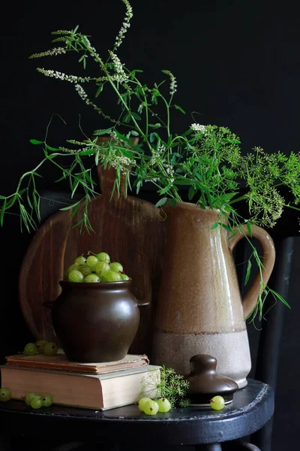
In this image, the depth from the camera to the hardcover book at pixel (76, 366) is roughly 48.6 in.
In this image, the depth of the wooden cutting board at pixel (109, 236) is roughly 58.4 in.
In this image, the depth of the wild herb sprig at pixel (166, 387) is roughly 49.6 in.
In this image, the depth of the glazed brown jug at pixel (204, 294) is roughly 52.4 in.
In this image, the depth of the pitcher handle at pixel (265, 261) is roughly 54.5 in.
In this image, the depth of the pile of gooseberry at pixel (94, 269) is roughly 50.8 in.
